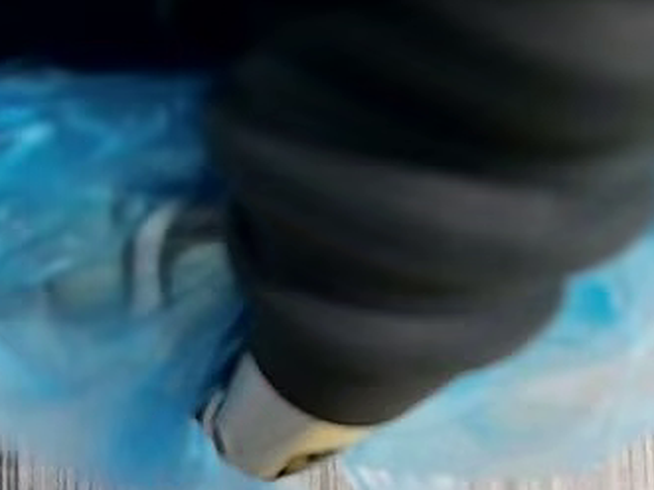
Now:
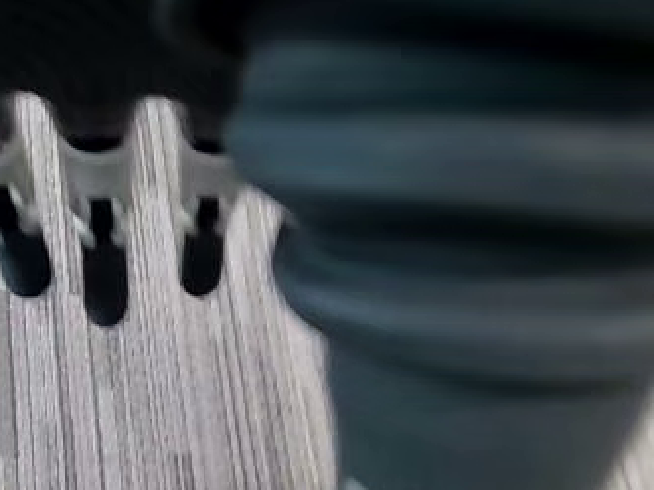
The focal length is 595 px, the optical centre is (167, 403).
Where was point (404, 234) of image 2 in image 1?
on the gripper
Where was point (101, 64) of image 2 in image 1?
on the gripper
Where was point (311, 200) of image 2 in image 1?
on the gripper
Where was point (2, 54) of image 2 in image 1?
on the gripper
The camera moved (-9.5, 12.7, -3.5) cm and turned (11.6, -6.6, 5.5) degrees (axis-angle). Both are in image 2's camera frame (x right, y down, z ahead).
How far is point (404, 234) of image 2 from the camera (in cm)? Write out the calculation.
Same point in image 1: it moves with the camera, so can't triangulate
Depth ≈ 6.2 cm
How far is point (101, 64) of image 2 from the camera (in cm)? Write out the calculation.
Same point in image 1: it moves with the camera, so can't triangulate
Depth ≈ 6.7 cm
